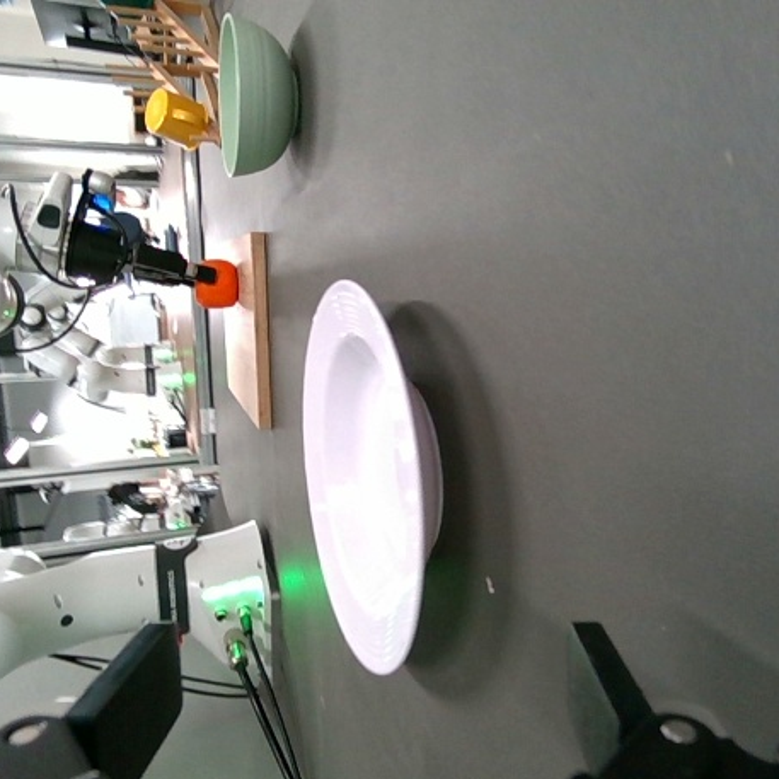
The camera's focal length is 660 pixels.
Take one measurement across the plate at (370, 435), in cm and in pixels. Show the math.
True size ≈ 19.7 cm
Edges: (352, 282), (395, 668)
Size in the image = √((395 - 352)² + (668 - 282)²) = 388 px
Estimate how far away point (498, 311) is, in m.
0.277
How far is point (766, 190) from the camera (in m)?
0.156
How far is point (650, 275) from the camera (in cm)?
19.4
